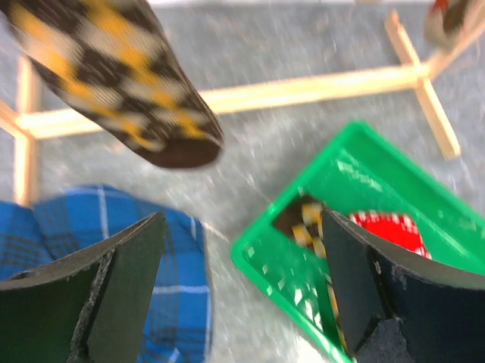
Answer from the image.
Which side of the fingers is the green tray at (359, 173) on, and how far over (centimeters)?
For the fingers to line up with the green tray at (359, 173), the hand should shift 16.5 centimeters right.

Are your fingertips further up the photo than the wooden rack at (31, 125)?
No.

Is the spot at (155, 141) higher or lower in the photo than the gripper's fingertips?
The spot at (155, 141) is higher in the photo.

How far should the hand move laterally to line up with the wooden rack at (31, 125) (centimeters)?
The sideways correction needed to align the end effector with the wooden rack at (31, 125) is 27.0 centimeters left.

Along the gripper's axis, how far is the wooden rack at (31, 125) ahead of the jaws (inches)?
The gripper's remaining advance to be level with the wooden rack at (31, 125) is 8.4 inches.

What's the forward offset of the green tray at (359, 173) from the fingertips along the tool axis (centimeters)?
The along-axis distance from the fingertips to the green tray at (359, 173) works out to 20.2 centimeters.

